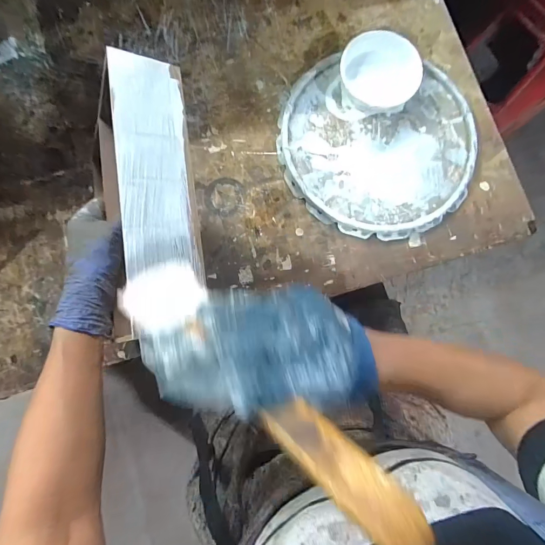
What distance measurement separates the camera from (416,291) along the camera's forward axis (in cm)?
109.5

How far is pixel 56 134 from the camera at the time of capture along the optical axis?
498mm

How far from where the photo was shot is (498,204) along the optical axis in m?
0.50

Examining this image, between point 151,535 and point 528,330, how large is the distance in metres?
1.31

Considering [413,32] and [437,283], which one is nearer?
[413,32]

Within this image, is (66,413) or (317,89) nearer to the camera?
(66,413)

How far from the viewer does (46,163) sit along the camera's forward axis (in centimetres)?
48.9

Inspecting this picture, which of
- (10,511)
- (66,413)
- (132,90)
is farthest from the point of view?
(132,90)

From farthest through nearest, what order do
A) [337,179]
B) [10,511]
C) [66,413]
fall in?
1. [337,179]
2. [66,413]
3. [10,511]

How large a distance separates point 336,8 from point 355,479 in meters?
0.67

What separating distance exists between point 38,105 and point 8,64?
0.08 metres

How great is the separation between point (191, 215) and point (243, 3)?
46.0 centimetres

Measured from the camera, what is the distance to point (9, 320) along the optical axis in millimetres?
447

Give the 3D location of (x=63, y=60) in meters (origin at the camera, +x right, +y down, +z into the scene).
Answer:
(-0.330, -0.335, 0.513)

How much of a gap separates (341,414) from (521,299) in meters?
0.99

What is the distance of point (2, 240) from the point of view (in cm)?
46.5

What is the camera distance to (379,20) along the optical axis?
0.54m

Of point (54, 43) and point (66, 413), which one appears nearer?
point (66, 413)

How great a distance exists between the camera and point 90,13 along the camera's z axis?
527 mm

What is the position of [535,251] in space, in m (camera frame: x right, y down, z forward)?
(0.886, -0.072, 1.092)

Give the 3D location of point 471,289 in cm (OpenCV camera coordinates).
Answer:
(65.8, 5.6, 107.2)

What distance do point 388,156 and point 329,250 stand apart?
0.17 m

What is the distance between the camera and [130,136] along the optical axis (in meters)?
0.28
